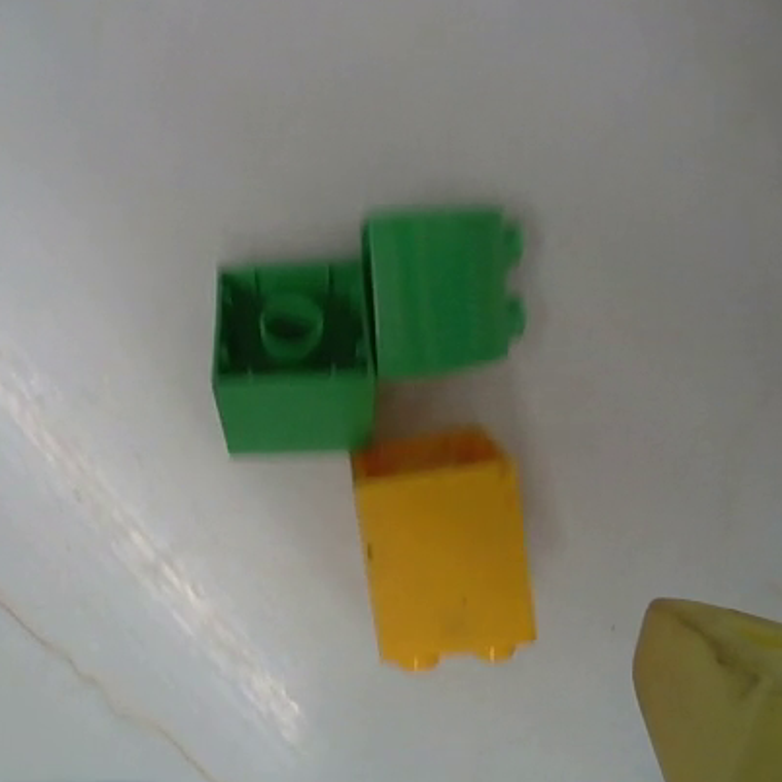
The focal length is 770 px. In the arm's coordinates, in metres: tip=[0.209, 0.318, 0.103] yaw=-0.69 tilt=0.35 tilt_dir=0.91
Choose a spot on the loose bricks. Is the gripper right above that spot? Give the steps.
Loose bricks: pixel (294, 407)
Going straight down, the gripper lands at: (299, 460)
Error right in the picture ≈ 0.000 m
Error up in the picture ≈ 0.018 m
Picture right, in the arm's axes = (cos(yaw), sin(yaw)) = (cos(-0.69), sin(-0.69)) = (0.771, -0.637)
Picture up, in the arm's axes = (-sin(yaw), cos(yaw)) = (0.637, 0.771)
Move = error right · picture right + error up · picture up = 0.000 · (0.771, -0.637) + 0.018 · (0.637, 0.771) = (0.011, 0.014) m
Target = tip + move = (0.209, 0.318) + (0.011, 0.014) = (0.220, 0.332) m
Length of the move = √(0.011² + 0.014²) = 0.018 m
Lined up (within 0.02 m)? 0.018 < 0.02, so yes
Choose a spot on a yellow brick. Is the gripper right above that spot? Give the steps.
Yellow brick: pixel (446, 545)
Going straight down, the gripper lands at: (299, 460)
Error right in the picture ≈ 0.029 m
Error up in the picture ≈ -0.008 m
Picture right, in the arm's axes = (cos(yaw), sin(yaw)) = (cos(-0.69), sin(-0.69)) = (0.771, -0.637)
Picture up, in the arm's axes = (-sin(yaw), cos(yaw)) = (0.637, 0.771)
Move = error right · picture right + error up · picture up = 0.029 · (0.771, -0.637) + (-0.008) · (0.637, 0.771) = (0.017, -0.025) m
Target = tip + move = (0.209, 0.318) + (0.017, -0.025) = (0.226, 0.293) m
Length of the move = √(0.017² + (-0.025)²) = 0.030 m
Lined up (within 0.02 m)? 0.030 ≥ 0.02, so no
